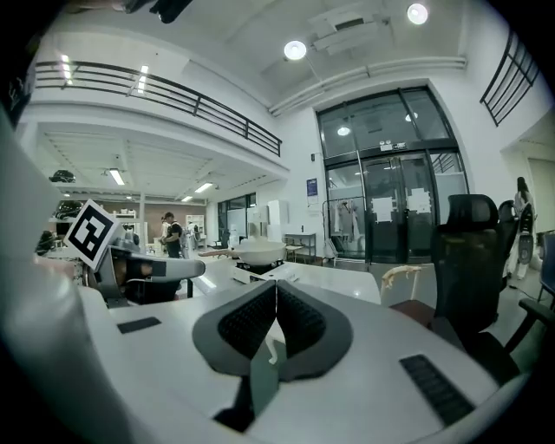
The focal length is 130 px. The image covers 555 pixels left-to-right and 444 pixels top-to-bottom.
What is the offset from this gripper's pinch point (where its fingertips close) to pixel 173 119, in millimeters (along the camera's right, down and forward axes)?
(-1544, -1533, 1241)

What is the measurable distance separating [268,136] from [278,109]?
1.22 metres

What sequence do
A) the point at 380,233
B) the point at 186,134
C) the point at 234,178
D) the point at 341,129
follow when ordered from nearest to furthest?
the point at 186,134
the point at 380,233
the point at 341,129
the point at 234,178

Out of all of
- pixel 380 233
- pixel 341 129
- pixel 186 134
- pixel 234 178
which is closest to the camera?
pixel 186 134

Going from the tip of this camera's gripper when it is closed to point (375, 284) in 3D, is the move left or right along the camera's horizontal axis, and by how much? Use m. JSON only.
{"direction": "right", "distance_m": 0.491}

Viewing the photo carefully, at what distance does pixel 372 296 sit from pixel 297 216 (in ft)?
10.11

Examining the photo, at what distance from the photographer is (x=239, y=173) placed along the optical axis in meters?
3.85

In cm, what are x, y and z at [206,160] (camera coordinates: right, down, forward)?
(-172.0, -141.1, 281.4)

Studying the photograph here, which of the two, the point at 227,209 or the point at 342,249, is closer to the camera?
the point at 342,249

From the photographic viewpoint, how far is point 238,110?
2.67 m

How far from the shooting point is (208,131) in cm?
181.1

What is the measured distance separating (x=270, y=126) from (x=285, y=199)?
94.67 inches

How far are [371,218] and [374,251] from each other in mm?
738

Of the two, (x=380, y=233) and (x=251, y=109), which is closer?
(x=380, y=233)

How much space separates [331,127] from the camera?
10.218 feet

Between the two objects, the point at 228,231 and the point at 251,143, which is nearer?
the point at 251,143

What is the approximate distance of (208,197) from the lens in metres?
4.82

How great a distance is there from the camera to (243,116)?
265.4cm

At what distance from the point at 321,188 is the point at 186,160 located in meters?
3.36

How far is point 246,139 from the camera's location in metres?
2.79

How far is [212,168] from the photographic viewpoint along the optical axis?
290.6 centimetres

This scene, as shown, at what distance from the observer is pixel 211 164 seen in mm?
2775

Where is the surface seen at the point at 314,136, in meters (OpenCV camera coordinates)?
(0.992, -2.221, 3.134)

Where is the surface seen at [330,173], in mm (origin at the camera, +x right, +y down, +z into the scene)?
(1397, -1204, 3199)

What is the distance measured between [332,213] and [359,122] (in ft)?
8.33

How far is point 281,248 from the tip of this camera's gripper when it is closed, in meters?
0.57

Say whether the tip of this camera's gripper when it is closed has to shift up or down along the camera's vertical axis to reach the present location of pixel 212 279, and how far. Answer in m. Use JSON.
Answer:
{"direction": "down", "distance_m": 0.324}
